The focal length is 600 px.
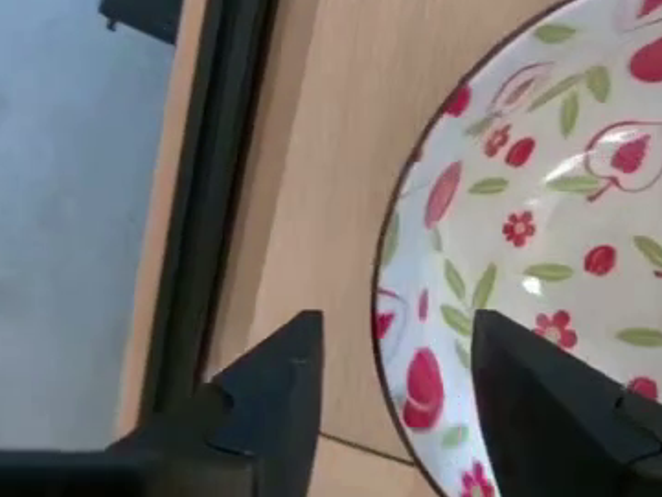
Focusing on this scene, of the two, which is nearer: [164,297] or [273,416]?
[273,416]

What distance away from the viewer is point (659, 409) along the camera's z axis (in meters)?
0.066

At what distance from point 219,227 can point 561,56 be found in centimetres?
14.5

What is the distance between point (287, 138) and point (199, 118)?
3.5 centimetres

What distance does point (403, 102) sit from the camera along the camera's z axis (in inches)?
7.30

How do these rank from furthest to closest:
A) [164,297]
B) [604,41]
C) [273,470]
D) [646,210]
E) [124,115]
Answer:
1. [124,115]
2. [164,297]
3. [646,210]
4. [604,41]
5. [273,470]

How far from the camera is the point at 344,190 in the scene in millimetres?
195

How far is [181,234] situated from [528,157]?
0.143m

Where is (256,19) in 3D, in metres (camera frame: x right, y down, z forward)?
(-0.025, -0.077, 0.198)

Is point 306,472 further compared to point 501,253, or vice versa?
point 501,253

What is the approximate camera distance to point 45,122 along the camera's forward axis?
3.772 feet

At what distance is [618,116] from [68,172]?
118.4 centimetres

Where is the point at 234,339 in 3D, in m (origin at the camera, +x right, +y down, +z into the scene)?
(-0.038, 0.036, 0.237)

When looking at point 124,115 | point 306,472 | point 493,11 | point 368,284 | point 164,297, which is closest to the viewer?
point 306,472

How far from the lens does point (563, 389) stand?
7.1cm

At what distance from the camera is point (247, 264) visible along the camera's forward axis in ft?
0.751

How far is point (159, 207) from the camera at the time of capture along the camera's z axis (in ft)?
0.794

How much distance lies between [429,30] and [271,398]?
0.469ft

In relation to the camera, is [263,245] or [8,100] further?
[8,100]

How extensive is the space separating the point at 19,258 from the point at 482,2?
1.263m

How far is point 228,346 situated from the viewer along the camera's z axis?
238 millimetres

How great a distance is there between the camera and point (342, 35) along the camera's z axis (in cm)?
18.5

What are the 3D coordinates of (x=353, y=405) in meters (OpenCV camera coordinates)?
(0.008, 0.055, 0.210)
